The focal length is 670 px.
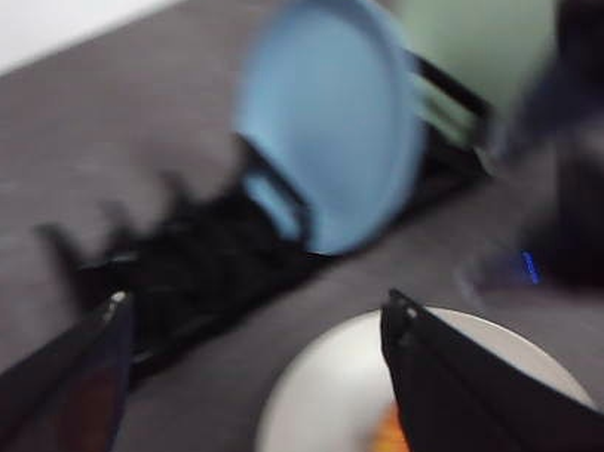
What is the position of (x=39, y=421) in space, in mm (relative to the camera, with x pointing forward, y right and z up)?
(87, -34, -25)

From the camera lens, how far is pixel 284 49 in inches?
21.14

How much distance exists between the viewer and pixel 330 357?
467mm

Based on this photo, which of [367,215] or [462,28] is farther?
[462,28]

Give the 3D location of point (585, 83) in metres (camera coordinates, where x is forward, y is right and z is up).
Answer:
(0.225, 0.092, 0.047)

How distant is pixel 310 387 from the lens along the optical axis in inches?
18.08

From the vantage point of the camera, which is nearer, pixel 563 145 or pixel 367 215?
pixel 563 145

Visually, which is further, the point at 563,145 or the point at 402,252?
the point at 402,252

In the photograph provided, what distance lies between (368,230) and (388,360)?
0.341 m

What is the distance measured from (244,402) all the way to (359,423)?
8.1 centimetres

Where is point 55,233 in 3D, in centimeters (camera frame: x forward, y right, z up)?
(50.7, -18.8, -0.6)

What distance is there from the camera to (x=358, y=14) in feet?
1.510

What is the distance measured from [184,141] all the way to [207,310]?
0.218 metres

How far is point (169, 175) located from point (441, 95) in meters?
0.257

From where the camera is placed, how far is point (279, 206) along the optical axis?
55.6 cm

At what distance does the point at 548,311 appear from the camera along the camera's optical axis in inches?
19.45

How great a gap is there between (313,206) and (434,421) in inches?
16.69

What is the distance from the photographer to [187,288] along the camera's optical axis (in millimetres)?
518

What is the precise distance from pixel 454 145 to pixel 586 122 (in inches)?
13.38

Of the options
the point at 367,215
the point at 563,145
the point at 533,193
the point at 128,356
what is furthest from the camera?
the point at 533,193

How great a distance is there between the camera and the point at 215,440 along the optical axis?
1.513 ft

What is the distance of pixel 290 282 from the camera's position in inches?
20.33

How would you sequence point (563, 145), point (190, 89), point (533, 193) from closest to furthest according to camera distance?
point (563, 145) < point (533, 193) < point (190, 89)
